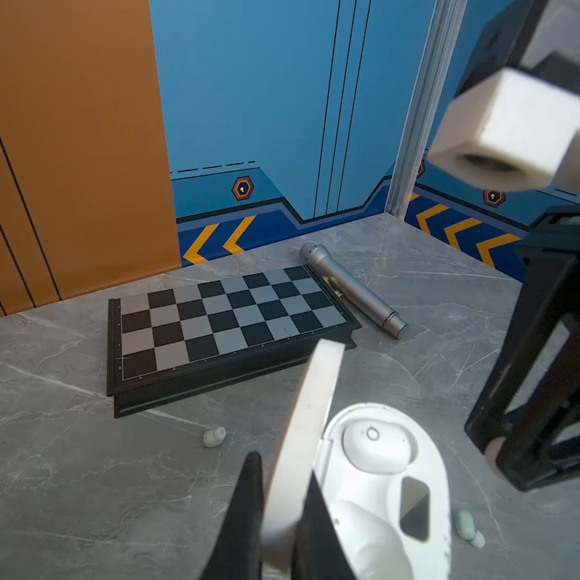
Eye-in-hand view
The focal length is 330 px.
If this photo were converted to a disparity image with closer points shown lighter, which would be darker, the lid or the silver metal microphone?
the silver metal microphone

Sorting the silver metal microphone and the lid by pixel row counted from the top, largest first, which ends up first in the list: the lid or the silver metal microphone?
the lid

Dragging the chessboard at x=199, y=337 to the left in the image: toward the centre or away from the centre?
away from the centre

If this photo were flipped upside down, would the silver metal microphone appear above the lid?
no

